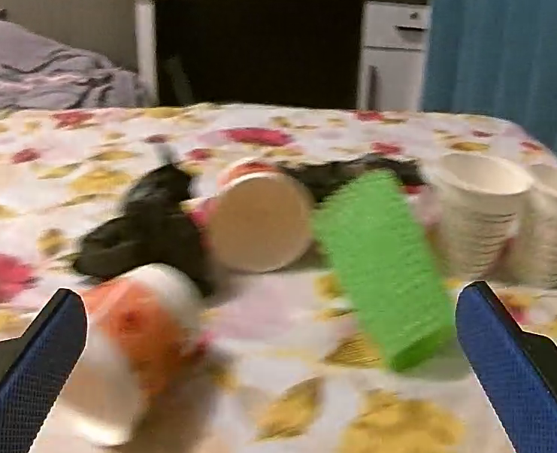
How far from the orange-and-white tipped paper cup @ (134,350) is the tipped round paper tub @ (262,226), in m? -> approx 0.142 m
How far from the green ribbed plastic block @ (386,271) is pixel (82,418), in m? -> approx 0.179 m
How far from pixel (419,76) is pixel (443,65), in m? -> approx 0.165 m
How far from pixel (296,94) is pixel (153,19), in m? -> approx 0.561 m
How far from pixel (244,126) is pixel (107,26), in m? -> approx 1.193 m
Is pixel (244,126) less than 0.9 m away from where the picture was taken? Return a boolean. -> True
